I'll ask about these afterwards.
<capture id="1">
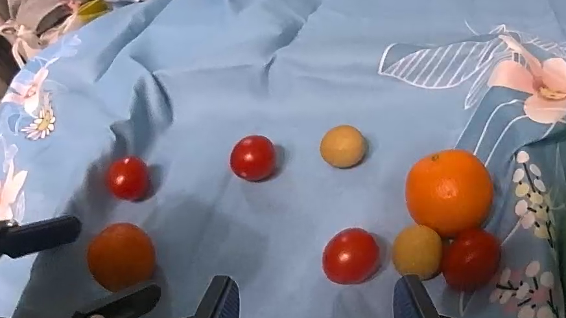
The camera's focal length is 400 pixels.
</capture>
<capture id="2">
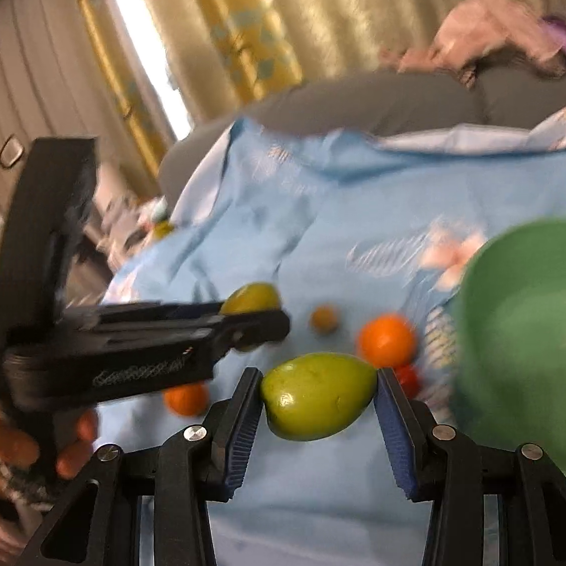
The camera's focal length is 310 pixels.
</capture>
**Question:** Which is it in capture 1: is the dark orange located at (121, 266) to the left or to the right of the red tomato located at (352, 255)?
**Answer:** Left

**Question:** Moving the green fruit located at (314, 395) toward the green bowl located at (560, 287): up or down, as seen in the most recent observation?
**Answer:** Up

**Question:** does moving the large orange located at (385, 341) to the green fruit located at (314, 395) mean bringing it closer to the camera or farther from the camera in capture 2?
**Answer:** Closer

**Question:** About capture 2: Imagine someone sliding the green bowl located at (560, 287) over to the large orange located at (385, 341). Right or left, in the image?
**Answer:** Left

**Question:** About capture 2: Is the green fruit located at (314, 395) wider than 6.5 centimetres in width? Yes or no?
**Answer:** No

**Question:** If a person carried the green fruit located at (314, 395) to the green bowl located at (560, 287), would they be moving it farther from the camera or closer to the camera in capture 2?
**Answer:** Farther

